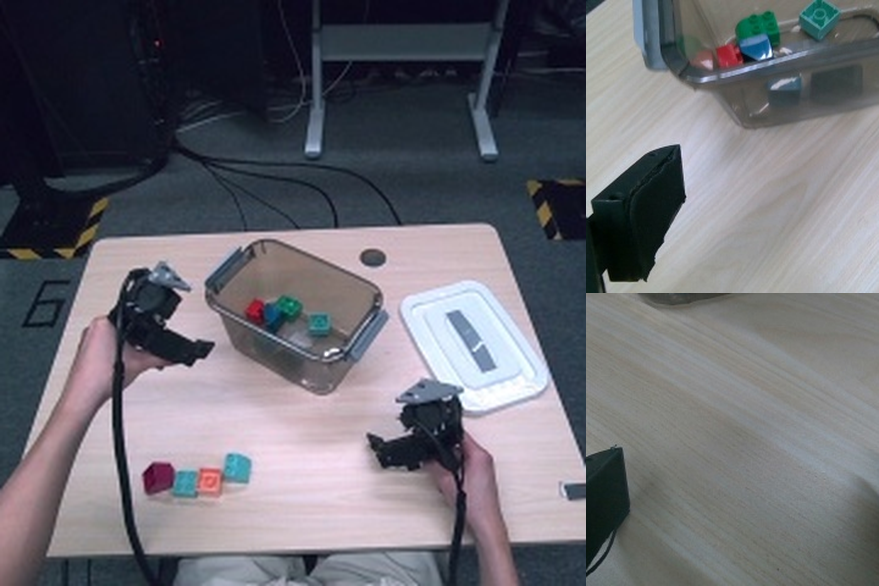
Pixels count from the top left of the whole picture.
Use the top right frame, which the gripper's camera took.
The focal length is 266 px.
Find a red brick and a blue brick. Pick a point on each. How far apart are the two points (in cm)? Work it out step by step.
Red brick: at (729, 55), depth ≈ 26.9 cm
Blue brick: at (756, 46), depth ≈ 27.1 cm
Gap across the image ≈ 2.9 cm
Depth gap = 27.1 - 26.9 = 0.2 cm
Total distance = √(gap across the image² + depth gap²) = √(2.9² + 0.2²) = 2.9 cm
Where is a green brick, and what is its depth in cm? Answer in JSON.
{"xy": [759, 24], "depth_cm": 28.7}
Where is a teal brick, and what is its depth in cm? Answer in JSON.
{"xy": [819, 17], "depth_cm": 29.0}
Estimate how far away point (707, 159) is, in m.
0.275
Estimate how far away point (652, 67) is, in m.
0.180
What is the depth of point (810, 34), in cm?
30.5
